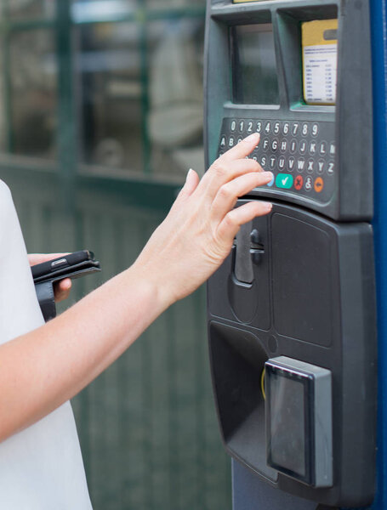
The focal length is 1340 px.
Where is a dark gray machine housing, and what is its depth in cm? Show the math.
Position in the image: (299, 328)
Edges: (289, 206), (312, 499)
Apparent size = √((312 − 289)² + (499 − 206)²) = 294 px
Physical size ≈ 30.0 cm
Distance from the camera = focal length × physical size / apparent size = 1340 × 30.0 / 294 = 136.7 cm
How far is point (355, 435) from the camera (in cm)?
134.2
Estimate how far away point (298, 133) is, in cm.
136.8
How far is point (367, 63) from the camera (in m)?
1.31
